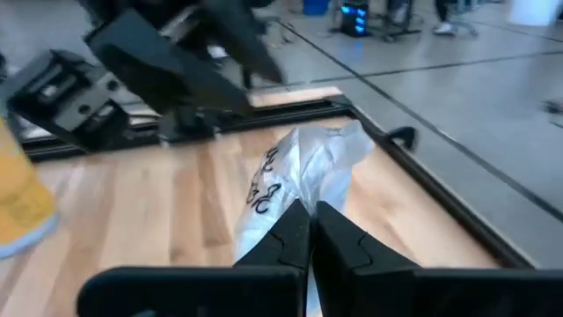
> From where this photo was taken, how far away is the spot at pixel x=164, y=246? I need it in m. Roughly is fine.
0.4
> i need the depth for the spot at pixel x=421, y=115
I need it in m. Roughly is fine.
2.5
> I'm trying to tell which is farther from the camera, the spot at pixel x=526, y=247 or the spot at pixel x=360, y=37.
spot at pixel x=360, y=37
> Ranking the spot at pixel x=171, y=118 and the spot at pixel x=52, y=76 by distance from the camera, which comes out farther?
spot at pixel x=171, y=118
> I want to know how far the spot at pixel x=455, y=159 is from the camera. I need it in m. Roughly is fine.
2.0
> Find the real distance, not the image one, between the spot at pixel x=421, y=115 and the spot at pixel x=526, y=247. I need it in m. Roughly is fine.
1.4
